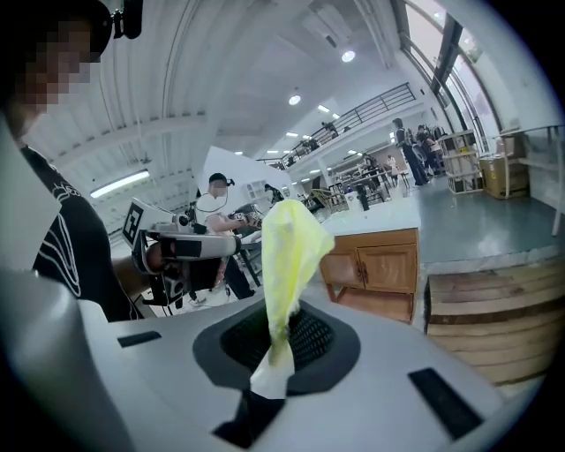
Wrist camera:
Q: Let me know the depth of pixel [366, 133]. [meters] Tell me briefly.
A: The depth is 4.23 metres.
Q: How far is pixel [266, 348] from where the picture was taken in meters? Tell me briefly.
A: 0.08 metres.
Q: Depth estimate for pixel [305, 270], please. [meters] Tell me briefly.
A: 0.09 metres from the camera.
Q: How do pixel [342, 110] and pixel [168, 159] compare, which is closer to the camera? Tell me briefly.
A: Going with pixel [168, 159].
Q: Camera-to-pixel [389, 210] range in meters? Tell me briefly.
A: Its depth is about 0.60 metres.
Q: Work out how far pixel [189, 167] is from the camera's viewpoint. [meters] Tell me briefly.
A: Depth: 2.68 metres.
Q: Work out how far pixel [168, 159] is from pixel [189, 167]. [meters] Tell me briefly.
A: ~0.66 metres
